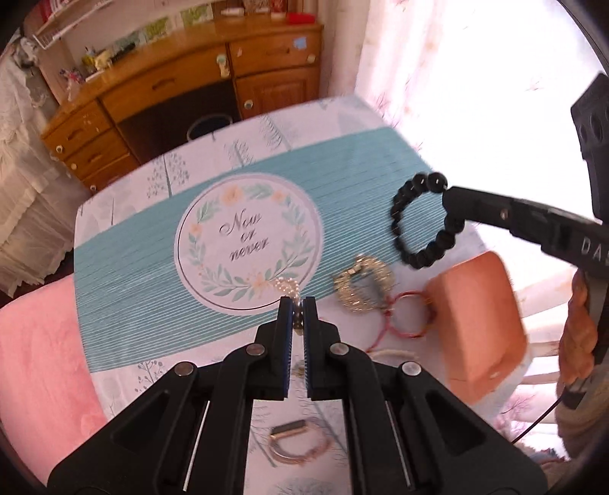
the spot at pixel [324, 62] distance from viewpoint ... 72.7 cm
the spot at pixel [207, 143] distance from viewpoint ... 39.4 cm
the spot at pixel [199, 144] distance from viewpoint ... 39.5 cm
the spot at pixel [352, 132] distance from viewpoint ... 40.6 cm
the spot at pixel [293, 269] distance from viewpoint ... 29.4 cm
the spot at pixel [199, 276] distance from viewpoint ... 28.8 cm
